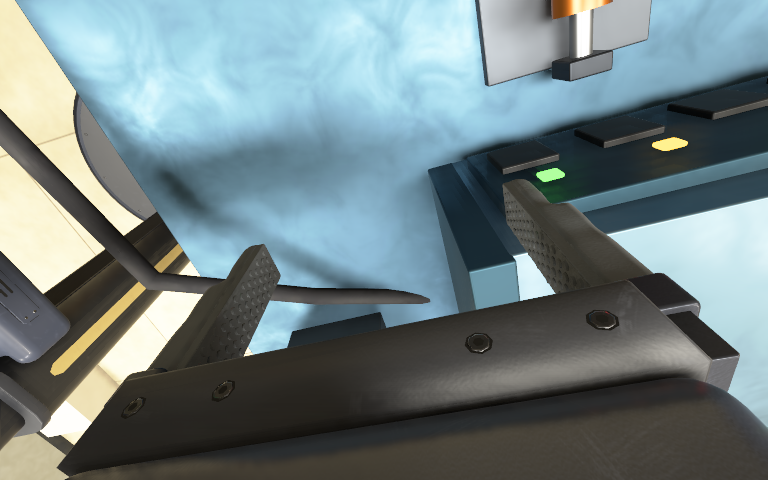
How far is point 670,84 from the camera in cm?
34.5

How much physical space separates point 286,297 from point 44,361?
389 millimetres

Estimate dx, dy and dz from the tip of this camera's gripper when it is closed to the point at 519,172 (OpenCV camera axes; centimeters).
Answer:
(11.4, -5.3, 12.6)

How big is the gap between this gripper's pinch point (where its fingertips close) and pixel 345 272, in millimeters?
309

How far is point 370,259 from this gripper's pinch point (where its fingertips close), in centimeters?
29.2

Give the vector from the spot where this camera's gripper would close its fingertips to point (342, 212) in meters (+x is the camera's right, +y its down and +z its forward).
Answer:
(-0.051, -0.031, 0.256)

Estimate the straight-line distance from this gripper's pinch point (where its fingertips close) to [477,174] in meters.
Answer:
0.187

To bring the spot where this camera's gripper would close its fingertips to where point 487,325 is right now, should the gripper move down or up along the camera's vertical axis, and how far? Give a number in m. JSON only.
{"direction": "down", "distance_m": 0.019}

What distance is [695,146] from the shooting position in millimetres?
238

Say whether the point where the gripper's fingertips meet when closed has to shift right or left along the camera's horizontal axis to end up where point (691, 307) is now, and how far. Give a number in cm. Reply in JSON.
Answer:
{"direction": "right", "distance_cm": 6.3}

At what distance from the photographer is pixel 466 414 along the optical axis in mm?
50

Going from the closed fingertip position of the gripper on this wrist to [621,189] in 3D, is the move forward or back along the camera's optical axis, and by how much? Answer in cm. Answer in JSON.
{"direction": "forward", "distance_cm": 6.4}

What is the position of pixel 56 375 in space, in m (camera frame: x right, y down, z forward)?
(-0.485, 0.200, 0.496)

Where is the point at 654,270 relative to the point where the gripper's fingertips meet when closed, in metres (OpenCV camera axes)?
(0.174, 0.023, 0.060)

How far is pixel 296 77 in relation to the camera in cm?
33.9

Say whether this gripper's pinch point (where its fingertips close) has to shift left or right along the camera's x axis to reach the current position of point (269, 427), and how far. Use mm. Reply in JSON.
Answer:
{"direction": "left", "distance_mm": 19}

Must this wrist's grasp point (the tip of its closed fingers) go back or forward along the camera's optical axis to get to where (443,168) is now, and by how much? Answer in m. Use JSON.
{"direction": "forward", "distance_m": 0.219}

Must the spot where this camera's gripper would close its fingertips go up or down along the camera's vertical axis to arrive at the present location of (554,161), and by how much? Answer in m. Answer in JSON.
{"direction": "up", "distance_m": 0.063}

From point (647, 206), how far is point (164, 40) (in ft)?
1.407

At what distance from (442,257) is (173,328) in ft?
5.663
